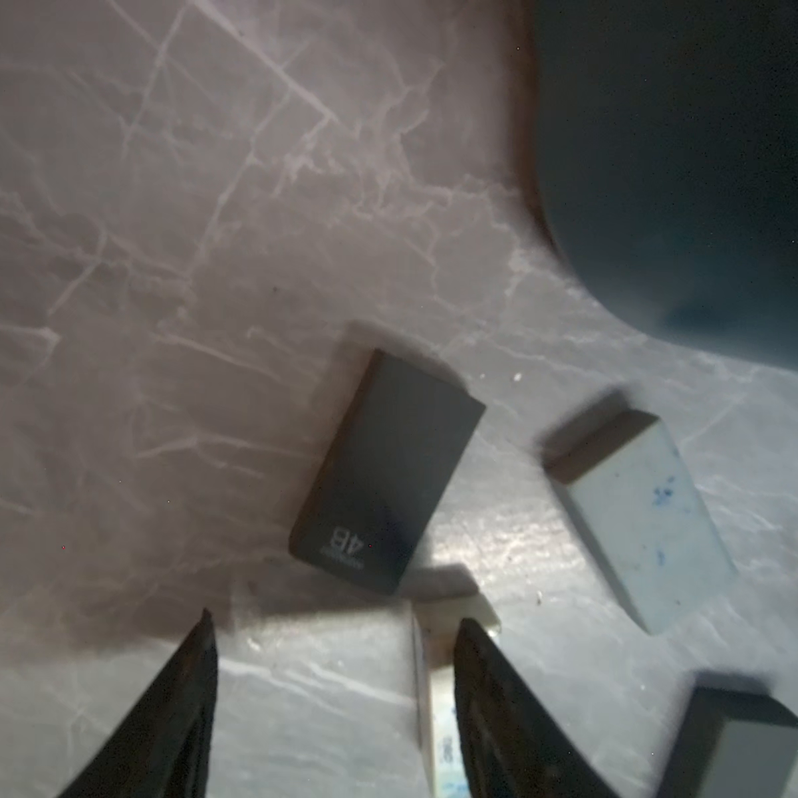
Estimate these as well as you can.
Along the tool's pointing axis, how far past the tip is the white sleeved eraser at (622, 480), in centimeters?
1.6 cm
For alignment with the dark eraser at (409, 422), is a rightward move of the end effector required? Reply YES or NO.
YES
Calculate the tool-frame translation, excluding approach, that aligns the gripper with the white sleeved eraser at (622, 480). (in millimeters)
right by 61 mm and up by 29 mm
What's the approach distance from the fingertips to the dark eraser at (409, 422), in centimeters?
1.6 cm
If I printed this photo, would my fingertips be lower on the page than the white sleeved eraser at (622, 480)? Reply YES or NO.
YES
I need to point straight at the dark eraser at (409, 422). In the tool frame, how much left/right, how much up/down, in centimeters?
right by 1.4 cm and up by 4.2 cm
